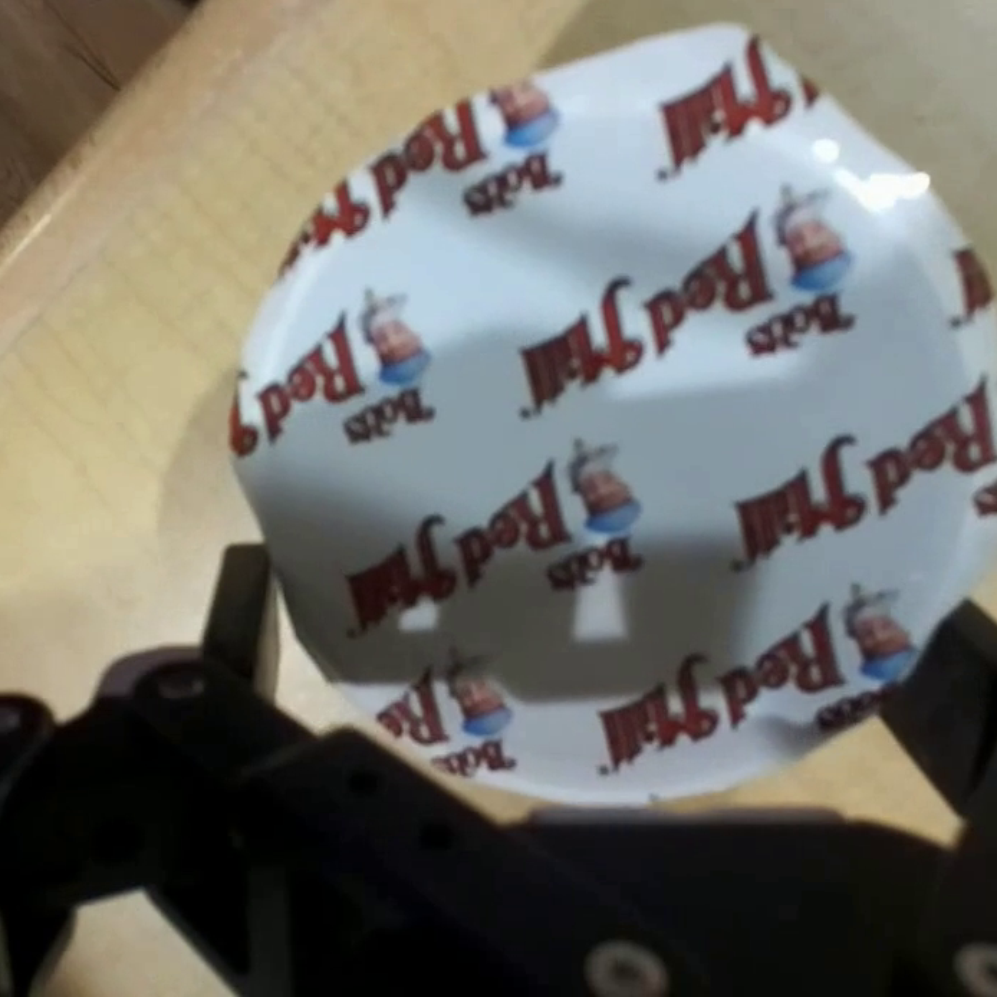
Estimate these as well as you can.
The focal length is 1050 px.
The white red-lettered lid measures 9.1 centimeters across.
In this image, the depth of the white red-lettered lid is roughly 12.7 centimeters.
